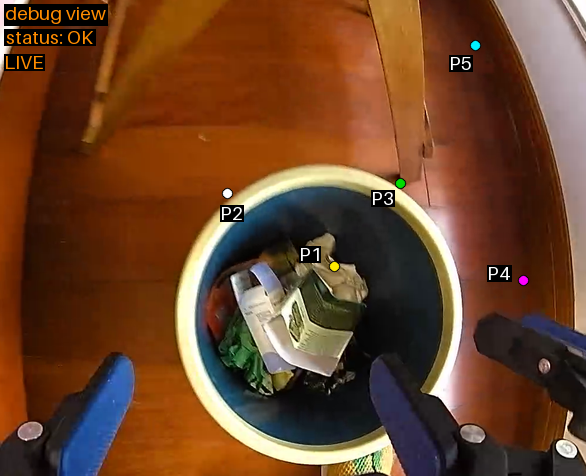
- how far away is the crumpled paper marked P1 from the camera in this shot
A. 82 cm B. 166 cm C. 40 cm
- C
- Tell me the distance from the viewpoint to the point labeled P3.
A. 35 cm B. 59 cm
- B
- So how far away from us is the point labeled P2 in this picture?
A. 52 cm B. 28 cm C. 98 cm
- A
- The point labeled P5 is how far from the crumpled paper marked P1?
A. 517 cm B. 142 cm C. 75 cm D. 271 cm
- C
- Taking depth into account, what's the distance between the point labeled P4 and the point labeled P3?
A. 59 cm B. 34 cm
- B
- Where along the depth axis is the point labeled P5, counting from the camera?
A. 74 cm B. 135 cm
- A
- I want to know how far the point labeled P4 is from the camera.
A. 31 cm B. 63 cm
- B
